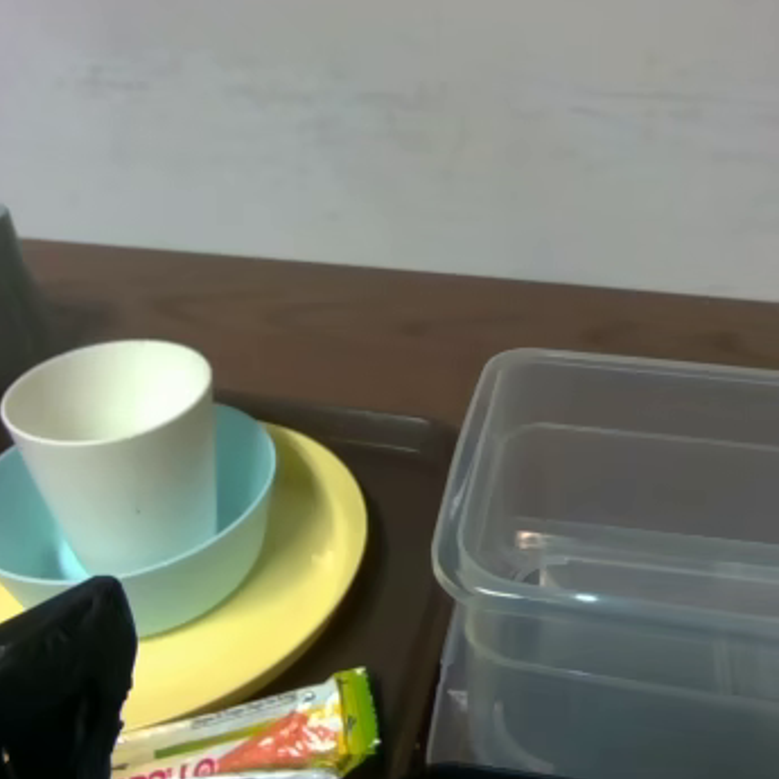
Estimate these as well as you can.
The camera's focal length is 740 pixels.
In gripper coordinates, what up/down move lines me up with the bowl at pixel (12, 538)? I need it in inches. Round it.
The up/down move of the end effector in its own frame that lines it up with the bowl at pixel (12, 538) is 4 inches down.
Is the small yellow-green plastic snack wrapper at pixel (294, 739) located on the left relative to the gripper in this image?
Yes
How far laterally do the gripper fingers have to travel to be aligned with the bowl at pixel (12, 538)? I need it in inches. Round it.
The arm's lateral step to align the jaws with the bowl at pixel (12, 538) is 7 inches to the left.
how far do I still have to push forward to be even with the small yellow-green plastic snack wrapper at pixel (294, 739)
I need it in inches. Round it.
The axial distance from the jaws to the small yellow-green plastic snack wrapper at pixel (294, 739) is 4 inches.
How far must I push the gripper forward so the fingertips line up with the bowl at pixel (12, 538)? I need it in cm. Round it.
In the pointing direction, the distance still to close between the jaws and the bowl at pixel (12, 538) is 16 centimeters.
